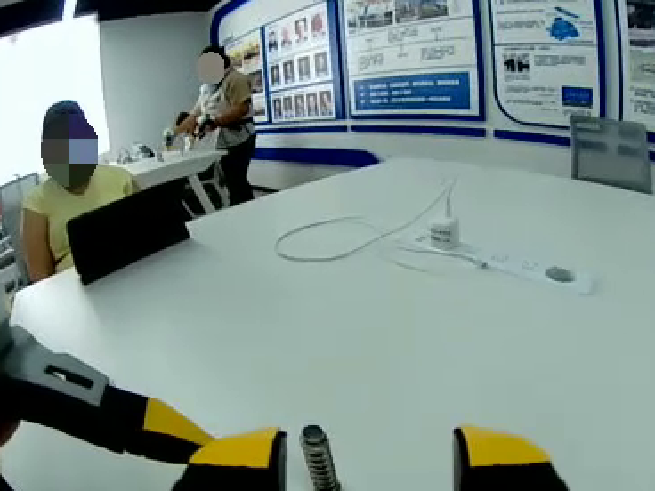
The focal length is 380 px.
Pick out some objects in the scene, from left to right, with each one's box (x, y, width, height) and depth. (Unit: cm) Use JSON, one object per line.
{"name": "black laptop", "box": [66, 180, 123, 105], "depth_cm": 50.5}
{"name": "white power strip", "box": [402, 231, 192, 64], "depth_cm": 40.0}
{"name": "white charger plug", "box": [429, 189, 30, 60], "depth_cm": 50.0}
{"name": "gray mesh office chair", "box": [571, 117, 80, 77], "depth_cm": 147.5}

